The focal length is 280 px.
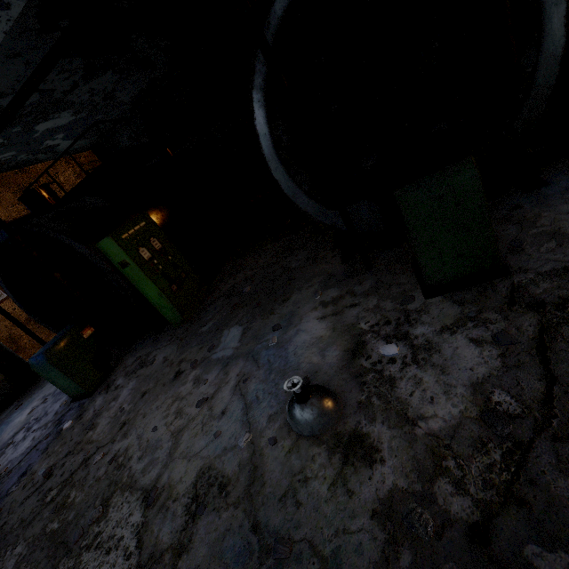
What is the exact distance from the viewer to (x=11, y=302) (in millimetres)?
11227

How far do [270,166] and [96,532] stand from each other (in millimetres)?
5038

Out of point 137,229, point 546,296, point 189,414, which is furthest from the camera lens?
point 137,229

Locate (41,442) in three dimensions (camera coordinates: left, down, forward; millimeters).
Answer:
(4861, 3155, 5688)

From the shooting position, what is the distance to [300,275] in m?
5.54

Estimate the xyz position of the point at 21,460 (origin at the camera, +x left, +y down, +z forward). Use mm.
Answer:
(5093, 3404, 5516)

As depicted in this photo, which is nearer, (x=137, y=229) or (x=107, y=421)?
(x=107, y=421)

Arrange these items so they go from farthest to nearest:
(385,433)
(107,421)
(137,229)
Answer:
(137,229) → (107,421) → (385,433)

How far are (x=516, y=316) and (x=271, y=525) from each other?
2.78 metres

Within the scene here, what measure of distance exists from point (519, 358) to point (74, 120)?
16297 millimetres

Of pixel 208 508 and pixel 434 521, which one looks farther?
pixel 208 508

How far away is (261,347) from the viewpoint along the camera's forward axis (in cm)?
431

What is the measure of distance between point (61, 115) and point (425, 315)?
14.5 metres

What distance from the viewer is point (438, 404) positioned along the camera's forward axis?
235 cm

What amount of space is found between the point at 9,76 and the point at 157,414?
9.63 m

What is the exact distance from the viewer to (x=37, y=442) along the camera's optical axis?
577 centimetres

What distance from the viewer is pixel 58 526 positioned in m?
3.54

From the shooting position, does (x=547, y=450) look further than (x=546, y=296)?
No

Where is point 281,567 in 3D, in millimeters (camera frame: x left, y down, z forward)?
(22, 2024, 2033)

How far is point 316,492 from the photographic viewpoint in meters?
2.30

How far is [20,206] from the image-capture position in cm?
1261

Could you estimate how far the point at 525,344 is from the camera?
7.75 feet

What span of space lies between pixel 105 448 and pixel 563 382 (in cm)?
557
